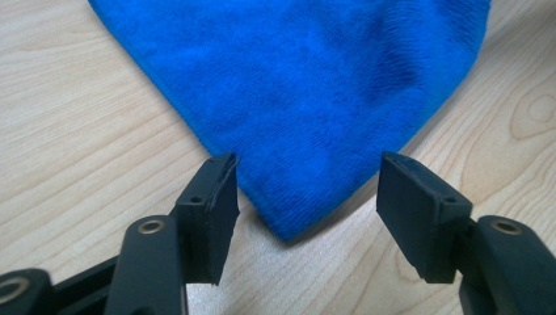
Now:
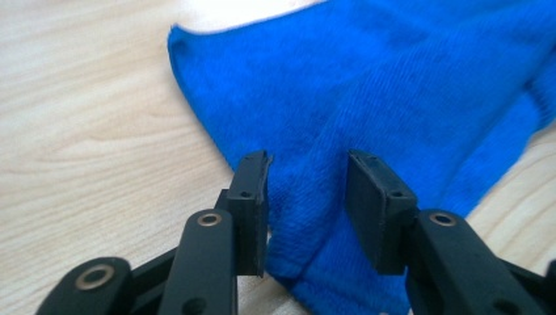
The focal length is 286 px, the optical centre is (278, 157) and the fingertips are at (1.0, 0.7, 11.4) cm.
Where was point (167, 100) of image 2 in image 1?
[85, 22]
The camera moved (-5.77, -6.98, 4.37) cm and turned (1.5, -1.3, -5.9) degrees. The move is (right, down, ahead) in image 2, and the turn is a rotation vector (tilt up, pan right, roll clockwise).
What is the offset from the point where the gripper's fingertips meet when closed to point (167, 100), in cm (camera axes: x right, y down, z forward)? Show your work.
Match in image 1: (85, 22)
Lens distortion: small
Corrected for the turn = (85, 22) rotated by (-1.5, 1.3, 5.9) degrees = (111, 15)
Parallax in y = 15 - 100 = -85 px
Pixels from centre = 15 - 157 = -142 px
Depth = (focal length * move down - pixels from centre * move ahead) / parallax = (286 * (-6.98) - (-142) * 4.37) / (-85) = (-1996.28 - (-620.54)) / (-85) = -1375.74 / (-85) = 16.2 cm
Right of the camera = (x - centre x) * depth / focal length = (167 - 278) * 16.2 / 286 = -6.3 cm
Down from the camera = (y - centre y) * depth / focal length = (100 - 157) * 16.2 / 286 = -3.2 cm
Offset = (right, down, depth) - fingertips = (-6.3, -3.2, 16.2) - (1.0, 0.7, 11.4) = (-7.3, -3.9, 4.8) cm
Would closing now pinch that exact spot? no
